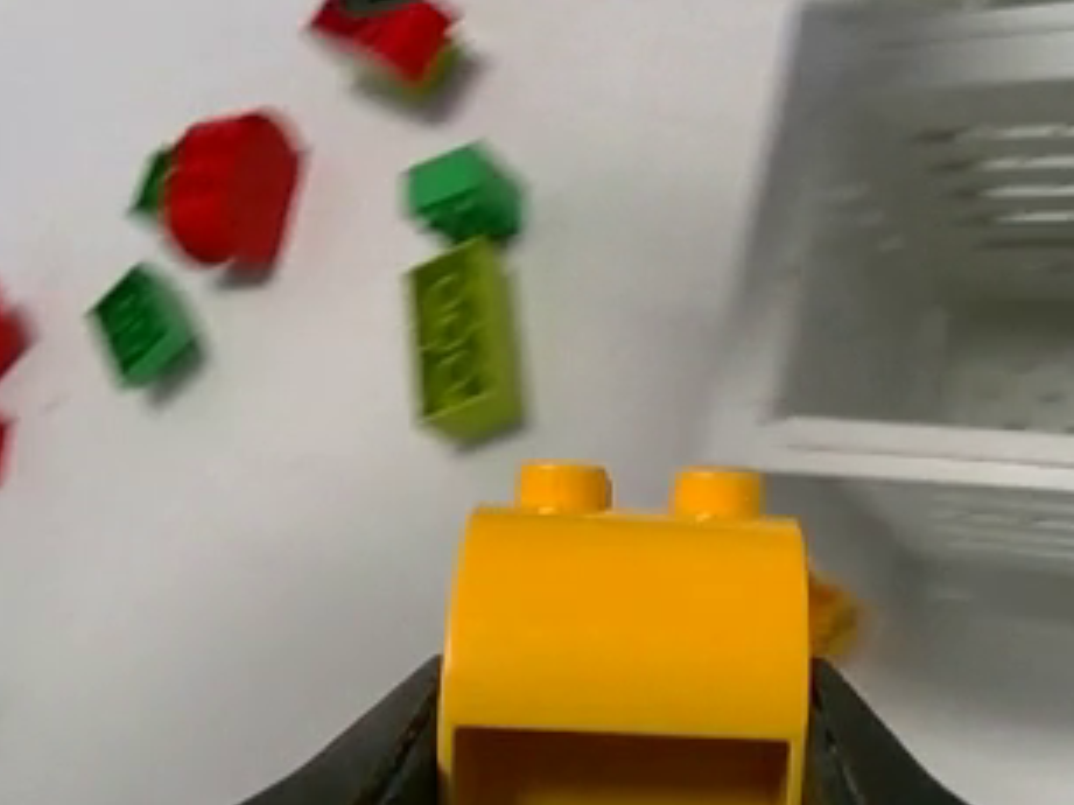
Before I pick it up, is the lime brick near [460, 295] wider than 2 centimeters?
Yes
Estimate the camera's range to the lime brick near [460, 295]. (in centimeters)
Around 47.7 centimeters
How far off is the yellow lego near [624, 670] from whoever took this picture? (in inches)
Around 4.7 inches
